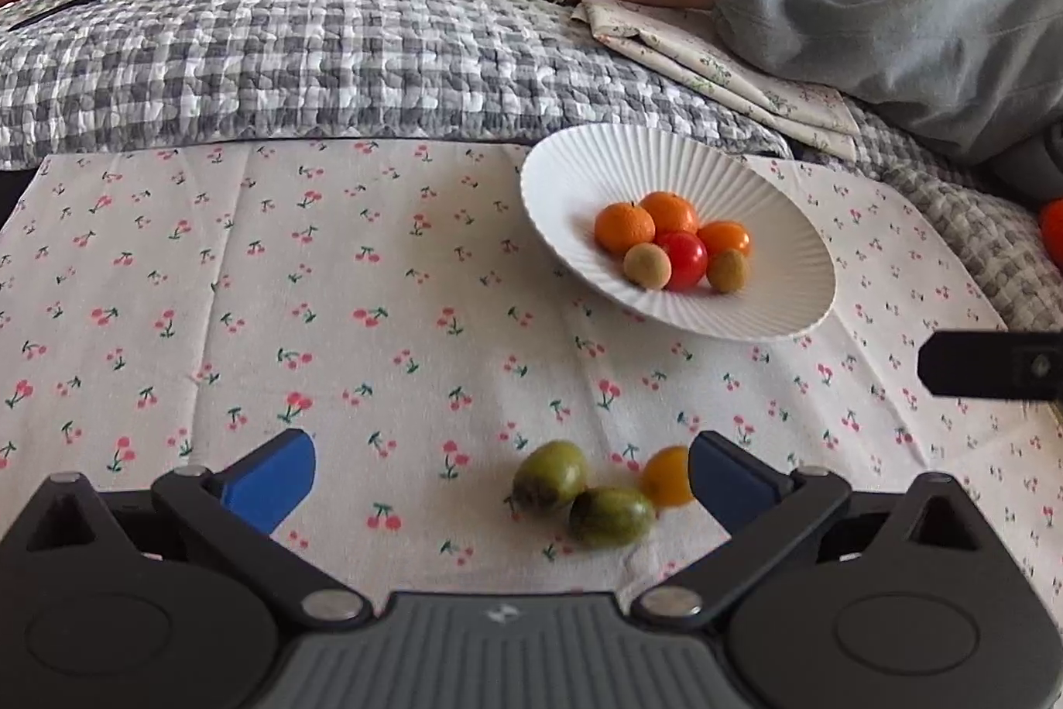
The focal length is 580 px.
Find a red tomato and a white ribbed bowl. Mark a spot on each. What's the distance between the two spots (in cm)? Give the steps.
Red tomato: at (687, 256), depth ≈ 32.5 cm
White ribbed bowl: at (588, 168), depth ≈ 38.8 cm
Gap in the image plane ≈ 8.1 cm
Depth gap = 38.8 − 32.5 = 6.3 cm
Total distance = √(gap in the image plane² + depth gap²) = √(8.1² + 6.3²) = 10.3 cm
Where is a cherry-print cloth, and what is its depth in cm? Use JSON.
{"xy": [166, 308], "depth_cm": 27.6}
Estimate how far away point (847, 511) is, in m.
0.076
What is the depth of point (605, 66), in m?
0.475
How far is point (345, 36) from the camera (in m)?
0.414
